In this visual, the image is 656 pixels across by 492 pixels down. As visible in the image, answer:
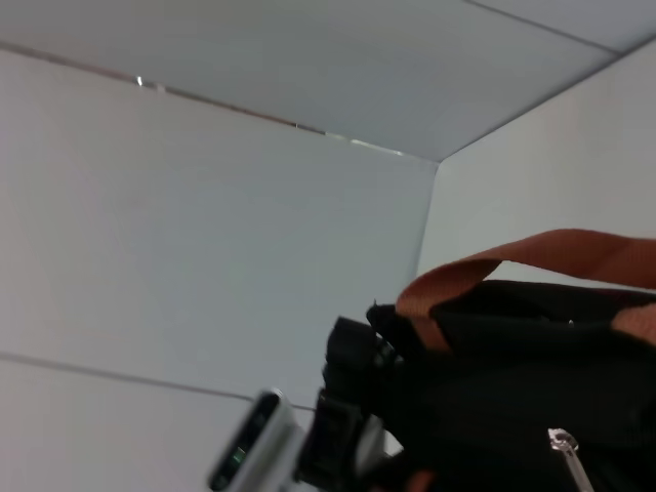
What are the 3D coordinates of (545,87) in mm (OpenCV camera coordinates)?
(227, -172, 673)

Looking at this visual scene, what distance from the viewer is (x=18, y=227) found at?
80.9 centimetres

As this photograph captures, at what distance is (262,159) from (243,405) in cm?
34.8

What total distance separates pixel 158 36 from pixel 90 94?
177 millimetres

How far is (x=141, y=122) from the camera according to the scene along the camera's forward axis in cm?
85.3

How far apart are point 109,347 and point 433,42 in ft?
1.835

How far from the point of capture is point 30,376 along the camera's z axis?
2.631ft

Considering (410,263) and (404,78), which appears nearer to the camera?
(404,78)

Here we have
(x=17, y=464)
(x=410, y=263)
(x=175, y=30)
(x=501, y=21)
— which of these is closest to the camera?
(x=501, y=21)

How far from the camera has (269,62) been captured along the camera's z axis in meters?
0.728

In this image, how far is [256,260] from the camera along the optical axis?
34.71 inches

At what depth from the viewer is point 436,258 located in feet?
2.891

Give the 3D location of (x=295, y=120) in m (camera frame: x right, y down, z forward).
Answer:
(-0.056, -0.182, 0.886)

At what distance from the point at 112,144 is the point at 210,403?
0.377 m

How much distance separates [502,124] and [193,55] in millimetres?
390

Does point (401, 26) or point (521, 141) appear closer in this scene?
point (401, 26)

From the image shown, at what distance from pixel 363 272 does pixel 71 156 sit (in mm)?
432

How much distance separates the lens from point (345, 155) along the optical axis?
923 mm

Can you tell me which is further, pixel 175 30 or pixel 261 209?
pixel 261 209

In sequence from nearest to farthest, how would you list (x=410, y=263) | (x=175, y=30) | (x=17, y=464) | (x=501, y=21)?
(x=501, y=21) → (x=175, y=30) → (x=17, y=464) → (x=410, y=263)

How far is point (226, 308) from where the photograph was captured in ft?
2.846

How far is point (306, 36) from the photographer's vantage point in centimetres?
65.7

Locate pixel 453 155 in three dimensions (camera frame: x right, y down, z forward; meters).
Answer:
(0.174, -0.136, 0.912)
